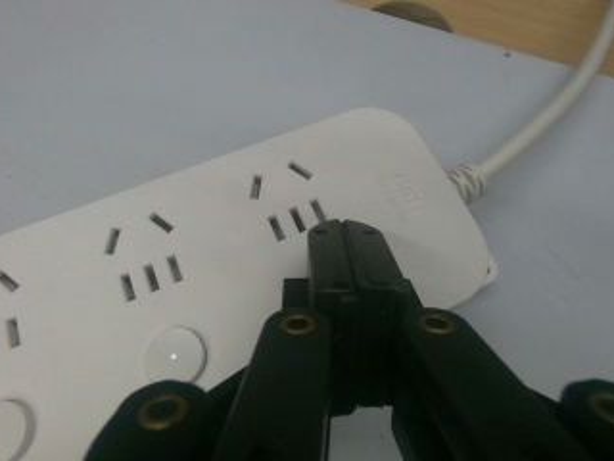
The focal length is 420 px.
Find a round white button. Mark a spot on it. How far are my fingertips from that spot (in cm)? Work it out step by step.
Where the fingertips would meet: at (328, 254), depth ≈ 11.2 cm
Round white button: at (175, 352), depth ≈ 10.6 cm
Ahead = object depth - fingertip depth = 10.6 - 11.2 = -0.6 cm
Right of the fingertips ≈ -3.9 cm
Down from the fingertips ≈ 2.4 cm
Total distance = √(ahead² + right² + down²) = √((-0.6)² + (-3.9)² + 2.4²) = 4.6 cm
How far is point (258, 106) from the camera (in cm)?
17.5
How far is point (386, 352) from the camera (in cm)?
7.5
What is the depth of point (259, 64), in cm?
18.5
